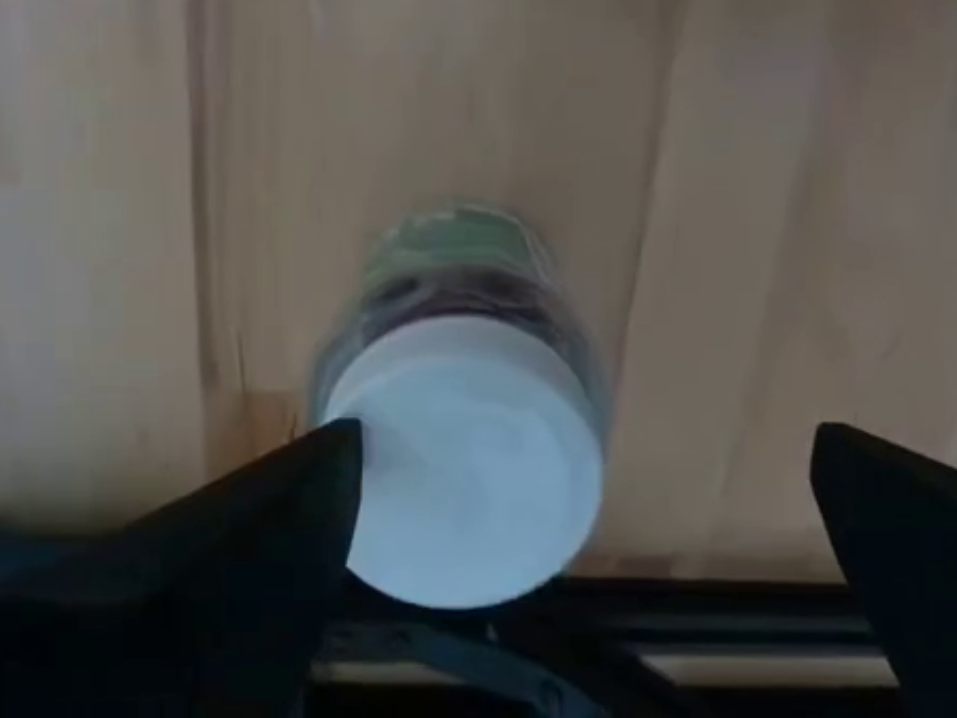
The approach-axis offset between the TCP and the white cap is 0.7 cm.
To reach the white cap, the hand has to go left.
